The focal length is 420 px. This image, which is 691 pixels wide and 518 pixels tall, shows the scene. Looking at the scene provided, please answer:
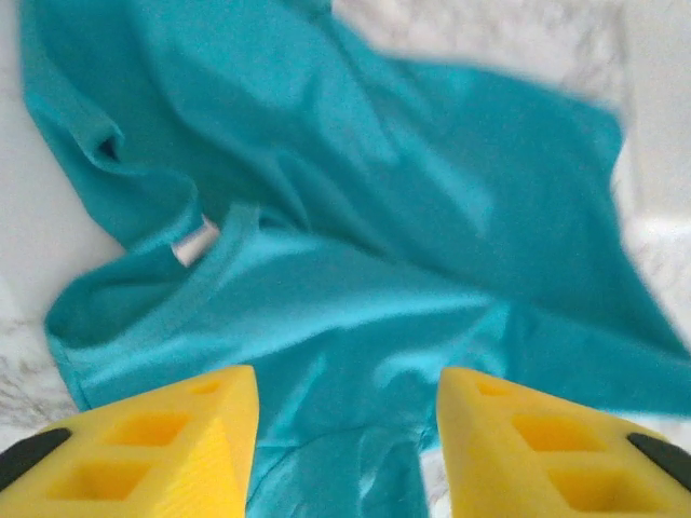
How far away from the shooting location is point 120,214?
0.724 feet

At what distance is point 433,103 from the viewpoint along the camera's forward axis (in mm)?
340

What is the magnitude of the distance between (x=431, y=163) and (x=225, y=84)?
0.16 metres

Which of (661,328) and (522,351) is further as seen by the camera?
(661,328)

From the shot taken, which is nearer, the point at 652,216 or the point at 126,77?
the point at 126,77

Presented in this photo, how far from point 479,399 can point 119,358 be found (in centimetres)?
18.8

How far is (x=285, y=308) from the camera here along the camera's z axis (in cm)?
24.5

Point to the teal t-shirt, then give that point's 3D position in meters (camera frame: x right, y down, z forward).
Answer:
(356, 195), at (0.009, -0.042, 0.290)

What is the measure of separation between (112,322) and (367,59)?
24.1 cm

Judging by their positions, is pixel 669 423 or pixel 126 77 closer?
pixel 126 77

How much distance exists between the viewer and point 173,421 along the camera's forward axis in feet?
0.24

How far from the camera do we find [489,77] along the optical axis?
0.38 metres

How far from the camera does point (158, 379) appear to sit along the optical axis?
0.22 metres

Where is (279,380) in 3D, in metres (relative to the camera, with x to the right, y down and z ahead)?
(-0.039, 0.074, 0.255)

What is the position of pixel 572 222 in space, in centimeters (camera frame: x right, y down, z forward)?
(22.0, -3.3, 40.4)

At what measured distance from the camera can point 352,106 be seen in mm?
292

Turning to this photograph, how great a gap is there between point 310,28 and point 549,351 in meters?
0.30

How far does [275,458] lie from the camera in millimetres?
249
